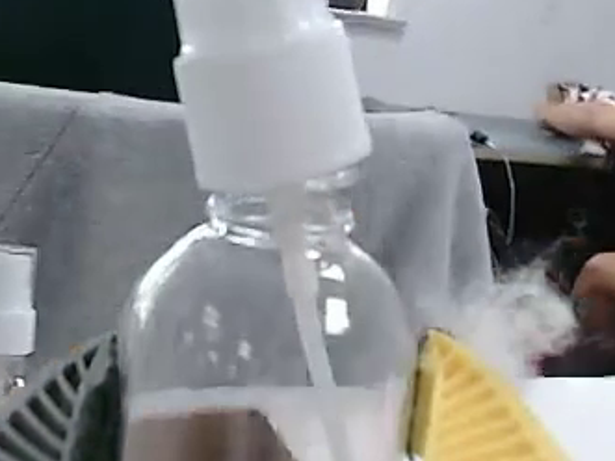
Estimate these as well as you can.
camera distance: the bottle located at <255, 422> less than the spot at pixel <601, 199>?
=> Yes.
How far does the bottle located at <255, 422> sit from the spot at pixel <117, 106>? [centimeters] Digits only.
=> 36.0
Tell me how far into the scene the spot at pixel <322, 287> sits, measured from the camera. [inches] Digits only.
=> 4.3
